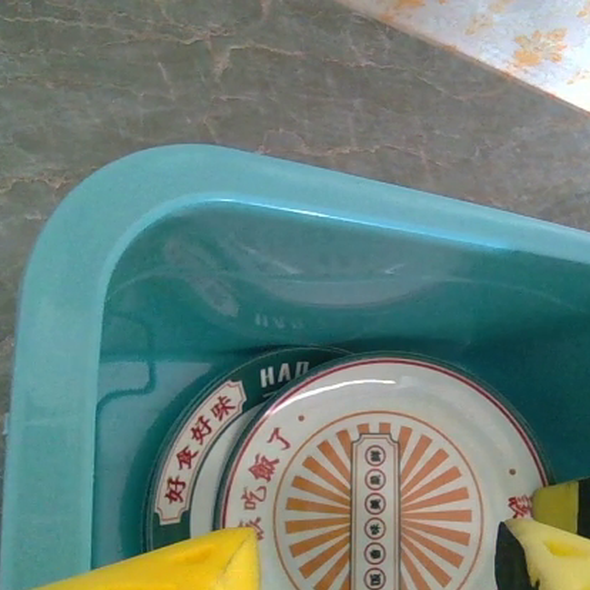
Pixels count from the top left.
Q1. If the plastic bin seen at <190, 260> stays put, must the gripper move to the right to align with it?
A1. Nope.

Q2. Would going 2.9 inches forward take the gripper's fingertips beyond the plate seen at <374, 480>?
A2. Nope.

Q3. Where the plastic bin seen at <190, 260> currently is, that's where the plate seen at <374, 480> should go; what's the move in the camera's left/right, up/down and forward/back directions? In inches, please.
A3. Left by 2.2 inches / up by 3.8 inches / back by 5.0 inches.

